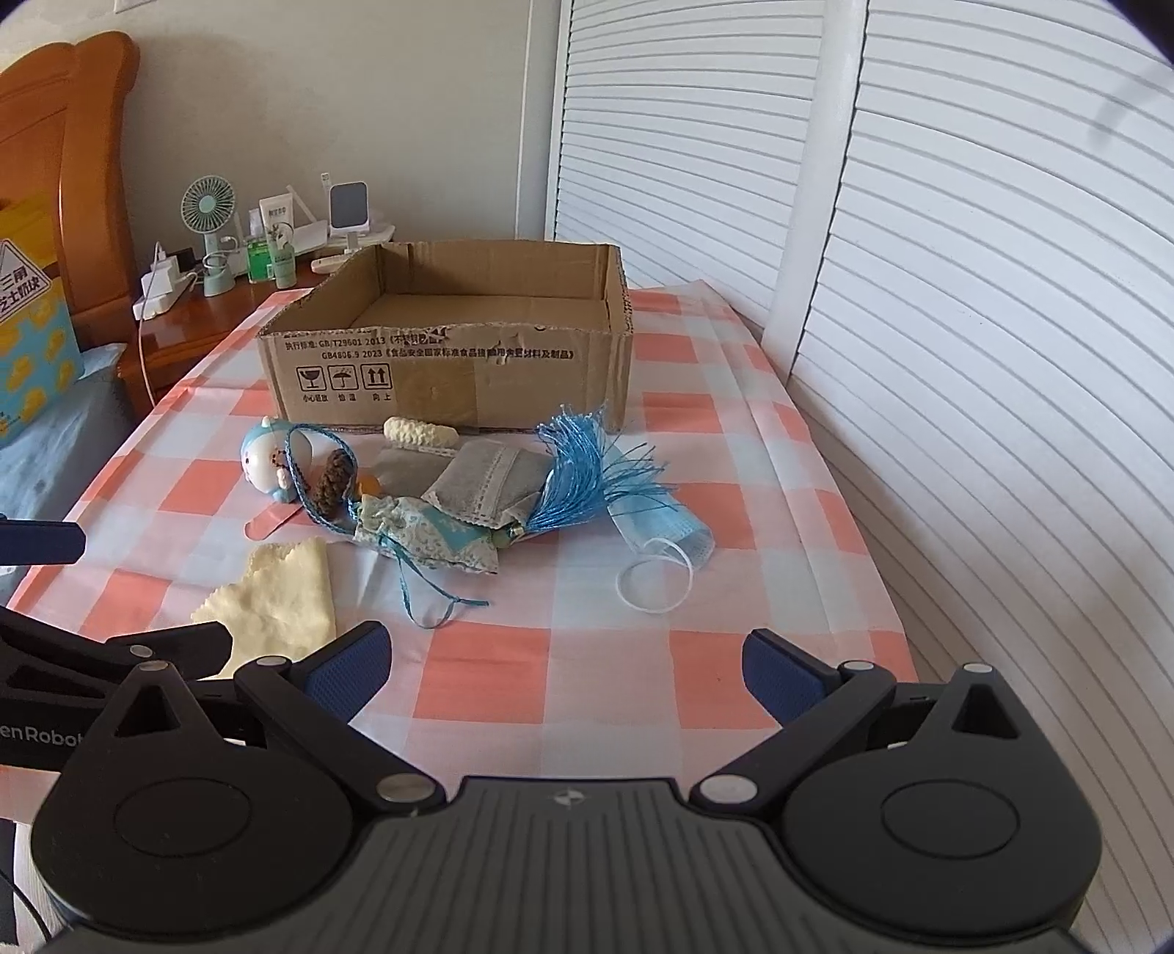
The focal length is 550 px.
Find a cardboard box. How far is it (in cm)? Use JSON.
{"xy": [442, 332], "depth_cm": 30.9}
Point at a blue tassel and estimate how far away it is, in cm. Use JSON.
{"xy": [593, 475], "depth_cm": 27.6}
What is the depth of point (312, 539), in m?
0.268
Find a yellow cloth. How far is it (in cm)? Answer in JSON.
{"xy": [279, 610], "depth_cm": 23.7}
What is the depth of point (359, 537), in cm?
25.6
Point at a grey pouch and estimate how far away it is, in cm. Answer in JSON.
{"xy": [491, 485], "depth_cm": 28.2}
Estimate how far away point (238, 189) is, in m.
0.776
